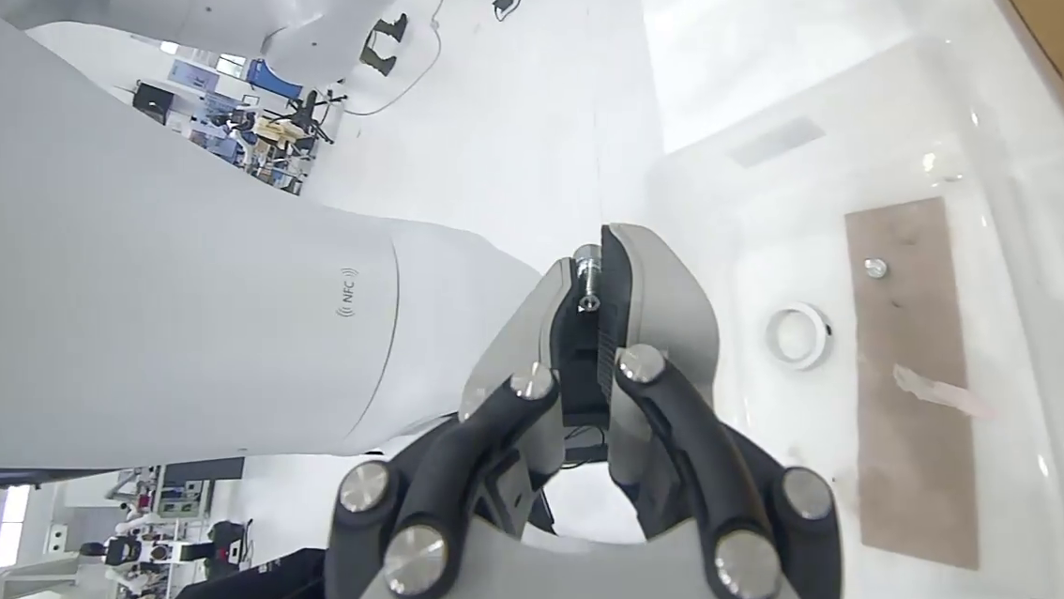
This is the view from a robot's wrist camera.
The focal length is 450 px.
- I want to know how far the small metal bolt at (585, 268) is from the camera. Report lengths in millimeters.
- 126 millimeters
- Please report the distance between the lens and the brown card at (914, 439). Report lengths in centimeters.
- 26 centimeters
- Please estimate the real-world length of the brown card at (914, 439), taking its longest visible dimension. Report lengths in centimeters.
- 22 centimeters
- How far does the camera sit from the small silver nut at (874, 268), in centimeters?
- 30 centimeters
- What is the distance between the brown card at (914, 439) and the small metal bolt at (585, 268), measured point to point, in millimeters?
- 262 millimeters
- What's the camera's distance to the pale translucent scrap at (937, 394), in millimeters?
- 261 millimeters
